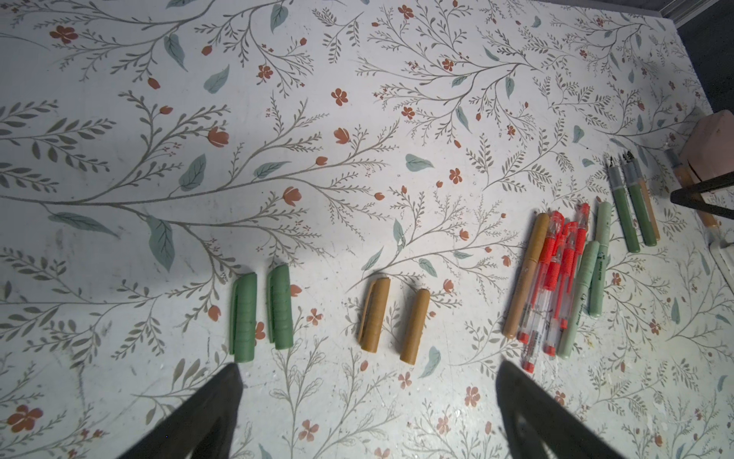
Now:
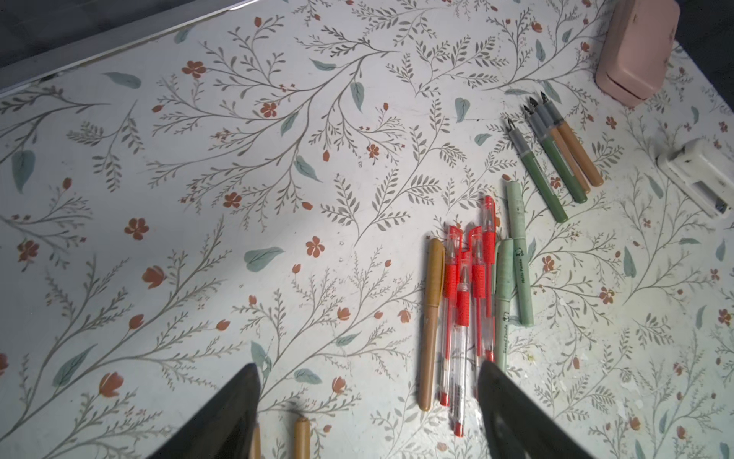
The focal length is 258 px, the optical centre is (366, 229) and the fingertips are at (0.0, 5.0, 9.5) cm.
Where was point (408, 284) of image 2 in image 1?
[514, 238]
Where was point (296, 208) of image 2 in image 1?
[449, 142]
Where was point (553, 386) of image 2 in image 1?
[602, 375]
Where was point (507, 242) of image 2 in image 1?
[595, 243]
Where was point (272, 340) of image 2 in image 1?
[410, 227]
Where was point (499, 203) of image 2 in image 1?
[591, 215]
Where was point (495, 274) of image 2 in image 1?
[579, 263]
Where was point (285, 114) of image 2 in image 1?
[458, 74]
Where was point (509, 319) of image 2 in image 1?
[583, 303]
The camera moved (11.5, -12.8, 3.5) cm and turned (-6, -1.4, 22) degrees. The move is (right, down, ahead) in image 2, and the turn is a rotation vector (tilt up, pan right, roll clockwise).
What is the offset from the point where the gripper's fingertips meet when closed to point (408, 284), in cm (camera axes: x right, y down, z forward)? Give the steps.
Same point in image 1: (514, 238)
Lens distortion: small
Corrected for the turn = (514, 238) rotated by (6, 1.4, -22) degrees = (512, 153)
Shift in y = 153 - 284 = -131 px
Pixels from centre = 153 - 229 = -76 px
Depth = (focal length × move down - pixels from centre × move ahead) / shift = (258 × (-12.8) - (-76) × 3.5) / (-131) = (-3302.4 - (-266)) / (-131) = -3036.4 / (-131) = 23.2 cm
Right of the camera ≈ 3.7 cm
Down from the camera ≈ 4.6 cm
Offset = (right, down, depth) - fingertips = (3.7, 4.6, 23.2) - (0.0, 5.0, 9.5) = (3.7, -0.4, 13.7) cm
Between the fingers? no
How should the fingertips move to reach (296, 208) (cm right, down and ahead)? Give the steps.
Same point in image 1: (449, 142)
Lens distortion: small
Corrected for the turn = (449, 142) rotated by (6, 1.4, -22) degrees = (414, 83)
Shift in y = 83 - 208 = -125 px
Pixels from centre = 83 - 229 = -146 px
Depth = (focal length × move down - pixels from centre × move ahead) / shift = (258 × (-12.8) - (-146) × 3.5) / (-125) = (-3302.4 - (-511)) / (-125) = -2791.4 / (-125) = 22.3 cm
Right of the camera = (x - centre x) × depth / focal length = (296 - 366) × 22.3 / 258 = -6.1 cm
Down from the camera = (y - centre y) × depth / focal length = (208 - 229) × 22.3 / 258 = -1.8 cm
Offset = (right, down, depth) - fingertips = (-6.1, -1.8, 22.3) - (0.0, 5.0, 9.5) = (-6.1, -6.8, 12.8) cm
Between the fingers? no
